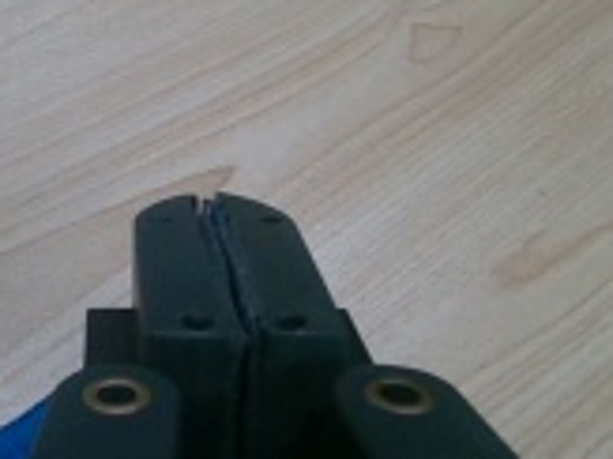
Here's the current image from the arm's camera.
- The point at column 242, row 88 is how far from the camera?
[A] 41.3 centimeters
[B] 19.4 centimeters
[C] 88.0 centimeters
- B
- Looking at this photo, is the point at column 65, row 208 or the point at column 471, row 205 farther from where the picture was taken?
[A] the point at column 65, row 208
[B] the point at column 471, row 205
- B
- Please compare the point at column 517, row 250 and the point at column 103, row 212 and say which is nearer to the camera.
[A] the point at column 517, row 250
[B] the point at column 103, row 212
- B
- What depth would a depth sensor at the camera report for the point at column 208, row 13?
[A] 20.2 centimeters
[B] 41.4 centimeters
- A
